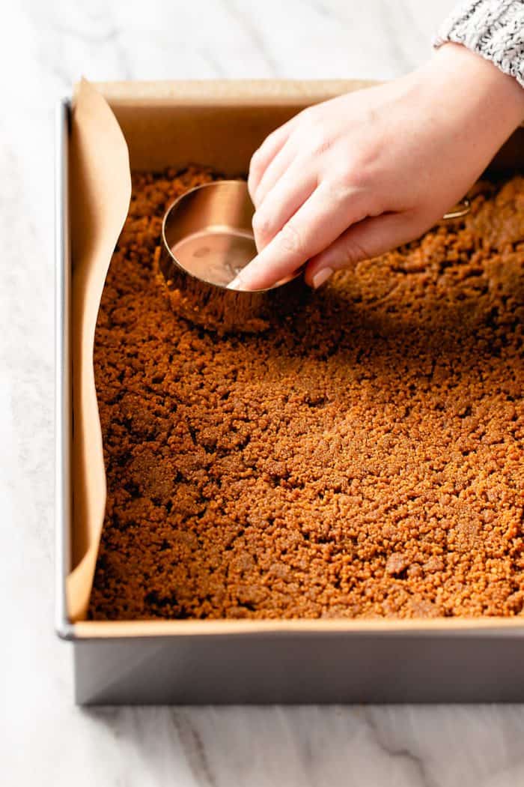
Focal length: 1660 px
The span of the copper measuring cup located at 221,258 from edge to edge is 6.9 cm.
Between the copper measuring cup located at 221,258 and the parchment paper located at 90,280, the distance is 9.6 cm.
